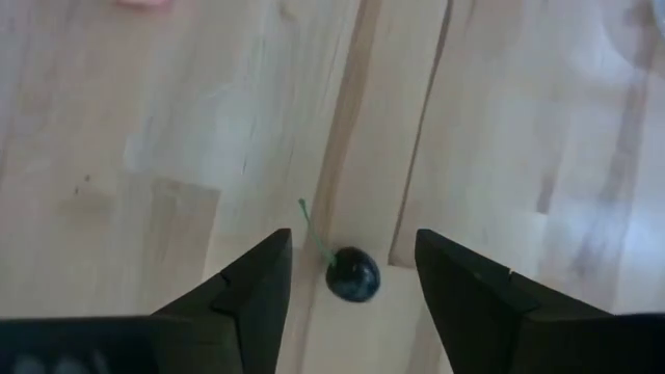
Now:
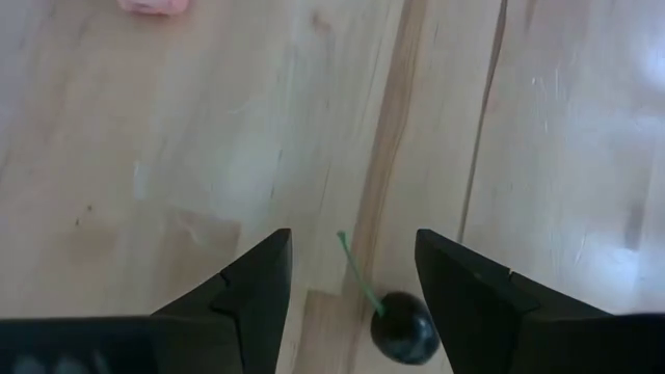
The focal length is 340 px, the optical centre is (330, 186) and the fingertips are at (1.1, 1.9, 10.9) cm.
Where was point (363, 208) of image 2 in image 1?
[321, 180]
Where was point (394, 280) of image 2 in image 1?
[346, 239]
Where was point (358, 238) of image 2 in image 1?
[317, 205]
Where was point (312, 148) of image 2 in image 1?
[279, 127]
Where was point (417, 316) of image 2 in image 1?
[362, 265]
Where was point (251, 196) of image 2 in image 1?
[228, 168]
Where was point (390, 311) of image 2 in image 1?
[340, 261]
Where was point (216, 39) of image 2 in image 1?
[194, 31]
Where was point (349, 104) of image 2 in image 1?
[312, 88]
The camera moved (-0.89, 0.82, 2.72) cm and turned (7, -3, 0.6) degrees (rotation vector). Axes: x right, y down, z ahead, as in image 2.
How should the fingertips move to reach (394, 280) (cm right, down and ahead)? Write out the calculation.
Same point in image 1: (346, 239)
Lens distortion: small
Corrected for the turn = (346, 239) rotated by (-7, 3, -0.6) degrees = (365, 283)
Shift in x = 365 - 394 = -29 px
Pixels from centre = 365 - 330 = 35 px
Depth = (focal length * move right - pixels from centre * move ahead) / shift = (340 * (-0.89) - 35 * 2.72) / (-29) = (-302.6 - 95.2) / (-29) = -397.8 / (-29) = 13.7 cm
Right of the camera = (x - centre x) * depth / focal length = (394 - 330) * 13.7 / 340 = 2.6 cm
Down from the camera = (y - centre y) * depth / focal length = (280 - 186) * 13.7 / 340 = 3.8 cm
Offset = (right, down, depth) - fingertips = (2.6, 3.8, 13.7) - (1.1, 1.9, 10.9) = (1.5, 1.9, 2.8) cm
Between the fingers? no
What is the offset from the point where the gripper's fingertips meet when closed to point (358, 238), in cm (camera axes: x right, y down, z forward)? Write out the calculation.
Same point in image 1: (317, 205)
Lens distortion: small
Corrected for the turn = (317, 205) rotated by (-7, 3, -0.6) degrees = (335, 247)
Shift in x = 335 - 358 = -23 px
Pixels from centre = 335 - 330 = 5 px
Depth = (focal length * move right - pixels from centre * move ahead) / shift = (340 * (-0.89) - 5 * 2.72) / (-23) = (-302.6 - 13.6) / (-23) = -316.2 / (-23) = 13.7 cm
Right of the camera = (x - centre x) * depth / focal length = (358 - 330) * 13.7 / 340 = 1.1 cm
Down from the camera = (y - centre y) * depth / focal length = (238 - 186) * 13.7 / 340 = 2.1 cm
Offset = (right, down, depth) - fingertips = (1.1, 2.1, 13.7) - (1.1, 1.9, 10.9) = (0.0, 0.2, 2.8) cm
Between the fingers? no
